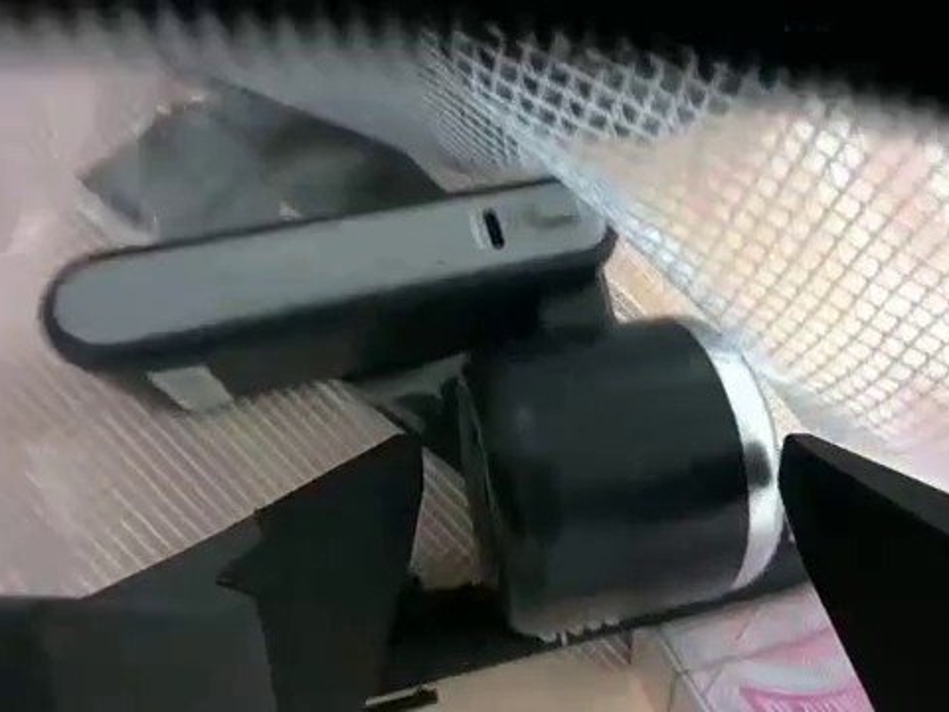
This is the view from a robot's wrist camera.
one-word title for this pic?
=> Clutter
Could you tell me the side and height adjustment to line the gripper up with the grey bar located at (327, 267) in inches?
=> Left 1.9 inches; up 1.3 inches
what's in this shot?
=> A long grey-and-black rounded bar and a black cylinder with a silver band lie among white mesh and plastic, with dark gripper jaws at the bottom.
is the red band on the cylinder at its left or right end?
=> It's at the right end, but the band is silver, not red.
